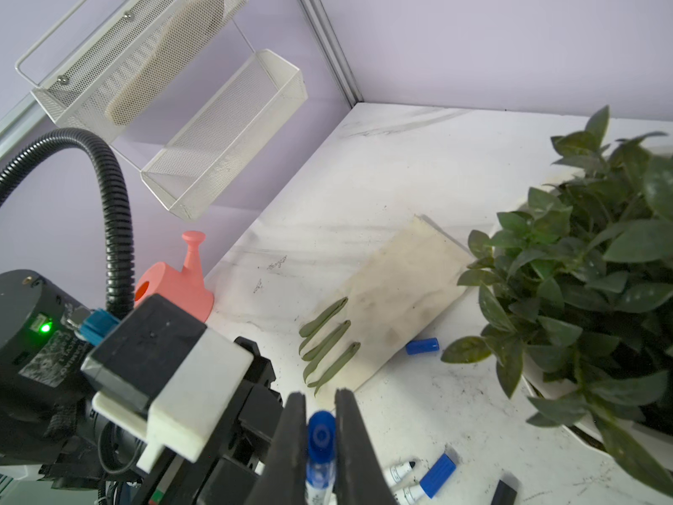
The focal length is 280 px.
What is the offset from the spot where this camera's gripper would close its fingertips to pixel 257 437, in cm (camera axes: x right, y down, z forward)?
(-3.4, 4.1, 5.1)

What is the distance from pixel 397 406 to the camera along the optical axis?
313 millimetres

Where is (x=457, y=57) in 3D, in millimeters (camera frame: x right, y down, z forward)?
(196, -297, 466)

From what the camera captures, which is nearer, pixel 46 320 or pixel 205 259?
pixel 46 320

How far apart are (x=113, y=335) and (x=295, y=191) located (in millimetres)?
575

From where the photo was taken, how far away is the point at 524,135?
413 millimetres

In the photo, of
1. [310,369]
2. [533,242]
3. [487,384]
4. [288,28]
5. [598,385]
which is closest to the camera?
[598,385]

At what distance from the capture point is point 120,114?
378 mm

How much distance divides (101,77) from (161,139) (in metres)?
0.190

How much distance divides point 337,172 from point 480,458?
485mm

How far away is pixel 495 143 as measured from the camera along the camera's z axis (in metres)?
0.429

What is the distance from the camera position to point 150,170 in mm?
517

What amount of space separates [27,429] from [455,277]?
36.6 centimetres

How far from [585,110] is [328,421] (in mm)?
509

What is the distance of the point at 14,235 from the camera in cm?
45.2

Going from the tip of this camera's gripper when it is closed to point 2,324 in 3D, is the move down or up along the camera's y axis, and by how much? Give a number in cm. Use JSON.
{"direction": "up", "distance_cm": 1.8}

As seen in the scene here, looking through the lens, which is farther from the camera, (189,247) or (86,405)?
(189,247)

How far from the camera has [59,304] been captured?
0.437 ft

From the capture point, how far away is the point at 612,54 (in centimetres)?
33.6

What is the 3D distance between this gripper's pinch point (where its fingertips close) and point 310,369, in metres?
0.293

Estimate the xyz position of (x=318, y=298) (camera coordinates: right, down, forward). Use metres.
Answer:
(-0.030, 0.067, 0.444)

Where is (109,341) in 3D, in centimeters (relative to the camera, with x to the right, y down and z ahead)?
(-7.2, 2.6, 8.5)

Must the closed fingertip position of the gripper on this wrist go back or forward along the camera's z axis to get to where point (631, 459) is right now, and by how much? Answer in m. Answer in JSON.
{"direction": "forward", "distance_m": 0.018}

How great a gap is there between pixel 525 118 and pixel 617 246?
0.406 meters

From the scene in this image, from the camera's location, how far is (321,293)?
0.446 metres

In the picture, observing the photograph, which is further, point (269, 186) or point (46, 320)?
point (269, 186)

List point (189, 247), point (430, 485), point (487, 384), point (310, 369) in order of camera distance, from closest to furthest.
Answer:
1. point (430, 485)
2. point (487, 384)
3. point (310, 369)
4. point (189, 247)
